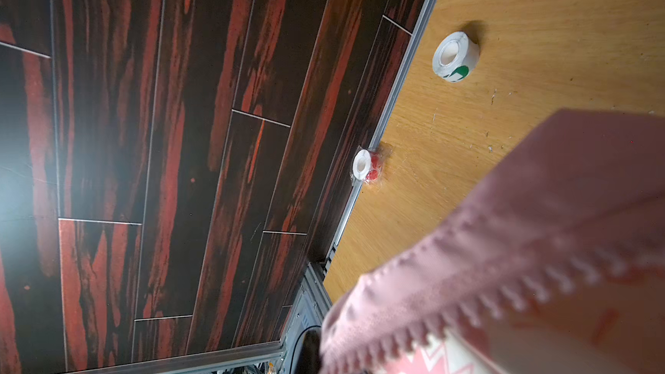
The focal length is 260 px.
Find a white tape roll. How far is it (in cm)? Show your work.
Pixel: (457, 53)
Edge pixels: (440, 44), (470, 72)
Apparent size = √((470 - 440)² + (72 - 44)²) = 41 px
True size ≈ 5.9 cm
Distance from the camera = focal length · true size / apparent size = 260 · 5.9 / 41 = 37.4 cm
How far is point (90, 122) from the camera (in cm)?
37.5
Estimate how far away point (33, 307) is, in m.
0.458
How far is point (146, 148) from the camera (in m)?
0.418
